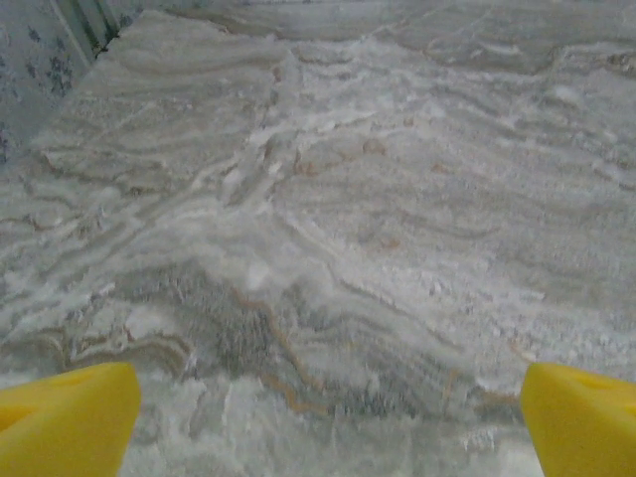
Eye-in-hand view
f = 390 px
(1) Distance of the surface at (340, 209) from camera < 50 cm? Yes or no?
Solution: yes
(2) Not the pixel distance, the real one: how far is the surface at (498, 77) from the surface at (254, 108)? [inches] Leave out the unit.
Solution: 7
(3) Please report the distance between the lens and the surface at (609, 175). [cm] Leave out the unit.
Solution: 21
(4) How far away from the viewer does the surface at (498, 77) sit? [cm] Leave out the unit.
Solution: 27
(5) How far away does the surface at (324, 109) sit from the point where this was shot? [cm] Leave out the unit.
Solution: 26
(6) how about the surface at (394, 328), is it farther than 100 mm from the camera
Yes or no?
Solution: yes
